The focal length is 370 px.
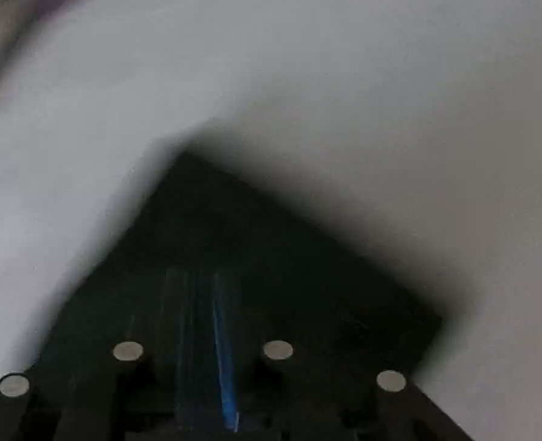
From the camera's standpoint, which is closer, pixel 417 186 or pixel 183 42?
pixel 417 186

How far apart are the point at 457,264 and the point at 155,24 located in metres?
0.362

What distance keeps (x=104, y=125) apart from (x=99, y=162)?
0.142ft

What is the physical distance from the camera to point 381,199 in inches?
6.68

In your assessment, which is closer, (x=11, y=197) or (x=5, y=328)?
(x=5, y=328)

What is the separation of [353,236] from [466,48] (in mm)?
124

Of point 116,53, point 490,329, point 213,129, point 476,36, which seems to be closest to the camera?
point 490,329

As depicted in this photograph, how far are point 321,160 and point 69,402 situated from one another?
6.37 inches

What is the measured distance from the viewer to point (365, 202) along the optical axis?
173mm

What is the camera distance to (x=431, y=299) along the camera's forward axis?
0.142m

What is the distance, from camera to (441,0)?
0.623 ft

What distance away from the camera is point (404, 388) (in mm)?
75

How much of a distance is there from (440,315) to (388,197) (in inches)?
2.33

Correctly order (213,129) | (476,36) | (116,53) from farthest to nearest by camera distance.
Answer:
(116,53)
(213,129)
(476,36)

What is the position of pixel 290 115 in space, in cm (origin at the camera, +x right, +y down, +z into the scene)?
(1.3, -6.1, 21.3)

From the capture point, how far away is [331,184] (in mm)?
184

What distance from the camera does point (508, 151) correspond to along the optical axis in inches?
5.74

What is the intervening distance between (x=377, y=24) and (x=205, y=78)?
0.134 metres

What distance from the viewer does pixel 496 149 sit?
0.149 metres

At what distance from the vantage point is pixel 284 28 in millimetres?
245

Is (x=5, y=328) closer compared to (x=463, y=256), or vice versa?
(x=463, y=256)

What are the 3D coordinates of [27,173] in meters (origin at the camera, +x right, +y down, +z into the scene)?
(-0.280, -0.050, 0.365)

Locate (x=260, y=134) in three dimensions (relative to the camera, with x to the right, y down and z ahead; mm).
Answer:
(-5, -50, 217)
